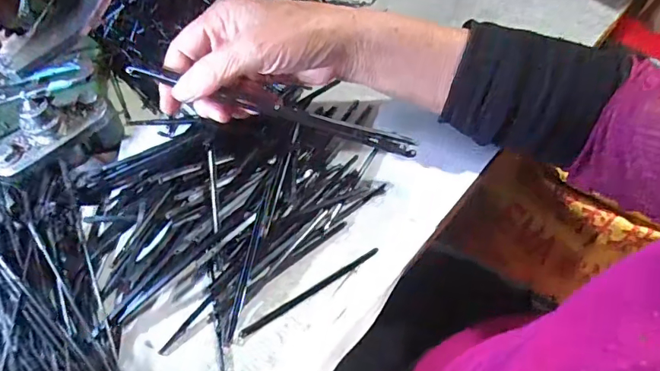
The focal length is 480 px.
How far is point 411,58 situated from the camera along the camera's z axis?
0.313 m

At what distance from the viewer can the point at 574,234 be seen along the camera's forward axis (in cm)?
59.4

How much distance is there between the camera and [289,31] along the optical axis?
0.928 ft

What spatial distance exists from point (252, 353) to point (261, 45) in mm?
179

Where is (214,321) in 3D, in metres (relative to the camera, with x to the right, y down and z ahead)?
(-0.068, 0.081, 0.283)

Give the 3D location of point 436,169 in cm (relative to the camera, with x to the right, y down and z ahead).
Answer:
(7.9, -1.2, 35.4)

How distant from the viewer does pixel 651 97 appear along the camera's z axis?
0.304m

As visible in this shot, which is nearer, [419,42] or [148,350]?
[148,350]

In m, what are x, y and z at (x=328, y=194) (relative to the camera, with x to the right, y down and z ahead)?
(-0.001, 0.006, 0.327)

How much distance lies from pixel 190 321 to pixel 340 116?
191 millimetres

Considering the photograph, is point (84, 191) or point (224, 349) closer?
point (224, 349)

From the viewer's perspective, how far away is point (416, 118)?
37.1 centimetres

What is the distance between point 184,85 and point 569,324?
0.256 metres

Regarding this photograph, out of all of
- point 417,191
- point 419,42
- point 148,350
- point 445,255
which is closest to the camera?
point 148,350

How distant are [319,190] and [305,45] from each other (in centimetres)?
9.8

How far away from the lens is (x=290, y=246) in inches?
12.07

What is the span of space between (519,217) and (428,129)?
31.2cm

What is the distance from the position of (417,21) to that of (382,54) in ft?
0.111

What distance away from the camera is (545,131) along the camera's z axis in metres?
0.343

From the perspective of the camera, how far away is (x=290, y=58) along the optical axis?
0.940 feet

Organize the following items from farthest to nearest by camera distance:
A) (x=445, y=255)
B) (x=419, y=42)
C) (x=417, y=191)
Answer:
(x=445, y=255)
(x=417, y=191)
(x=419, y=42)

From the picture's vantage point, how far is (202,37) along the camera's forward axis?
29.8 cm

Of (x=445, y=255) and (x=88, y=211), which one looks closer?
(x=88, y=211)
